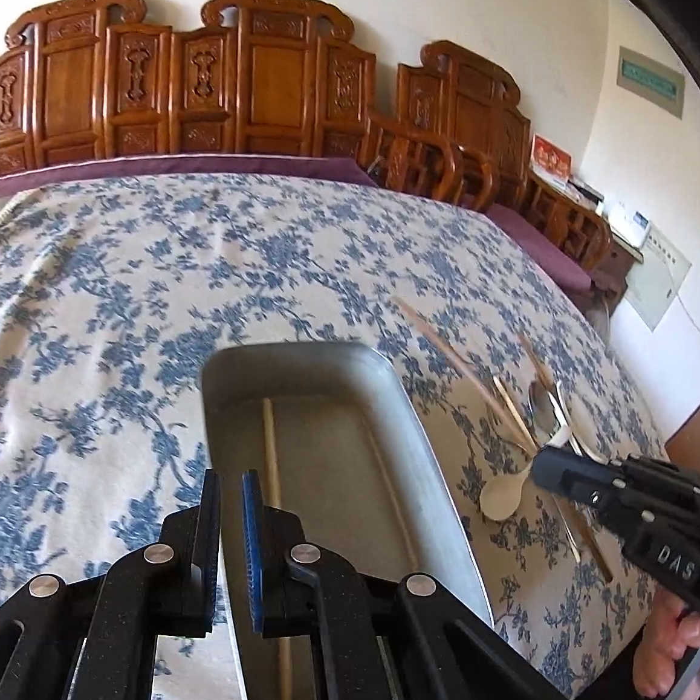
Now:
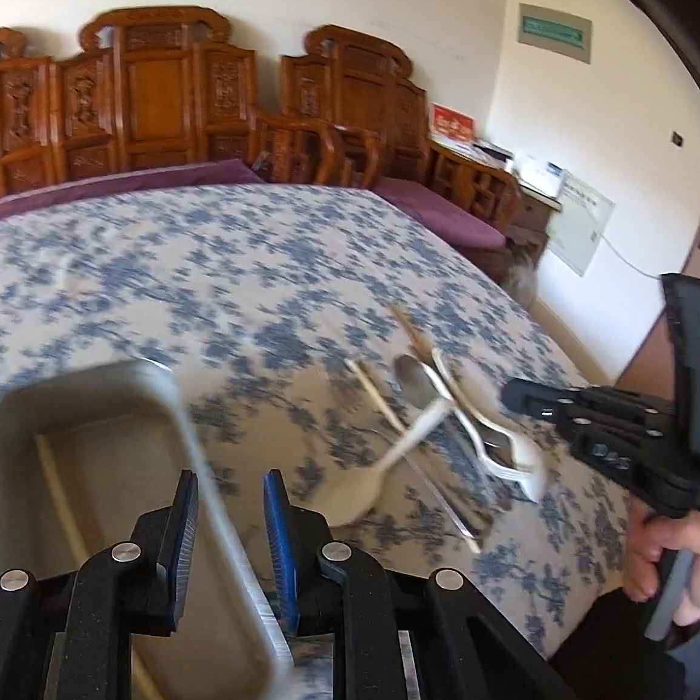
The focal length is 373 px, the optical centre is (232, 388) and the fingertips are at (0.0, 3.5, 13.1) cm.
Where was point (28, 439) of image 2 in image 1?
[225, 403]
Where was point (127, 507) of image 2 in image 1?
[327, 489]
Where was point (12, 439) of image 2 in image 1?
[208, 401]
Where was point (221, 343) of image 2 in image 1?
[390, 340]
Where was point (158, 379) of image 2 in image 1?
[370, 366]
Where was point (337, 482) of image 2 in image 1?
[492, 484]
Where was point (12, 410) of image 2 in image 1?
[212, 370]
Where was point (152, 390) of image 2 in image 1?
[360, 375]
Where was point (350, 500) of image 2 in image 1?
[503, 502]
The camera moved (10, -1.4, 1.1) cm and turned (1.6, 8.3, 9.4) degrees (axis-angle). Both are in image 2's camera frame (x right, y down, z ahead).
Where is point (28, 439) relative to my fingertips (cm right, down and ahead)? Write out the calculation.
Same point in image 1: (225, 403)
Lens distortion: too large to triangulate
Estimated depth ~ 22.9 cm
Right of the camera ~ -14.2 cm
Down from the camera ~ 3.5 cm
Offset = (right, down, depth) - fingertips = (-14.2, 3.5, 22.9) - (0.0, 3.5, 13.1) = (-14.2, 0.0, 9.8) cm
Is that point where the fingertips would close? no
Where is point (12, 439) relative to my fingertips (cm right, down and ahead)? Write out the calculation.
Same point in image 1: (208, 401)
Lens distortion: too large to triangulate
Estimated depth ~ 21.3 cm
Right of the camera ~ -14.5 cm
Down from the camera ~ 3.3 cm
Offset = (right, down, depth) - fingertips = (-14.5, 3.3, 21.3) - (0.0, 3.5, 13.1) = (-14.5, -0.2, 8.2) cm
Is that point where the fingertips would close? no
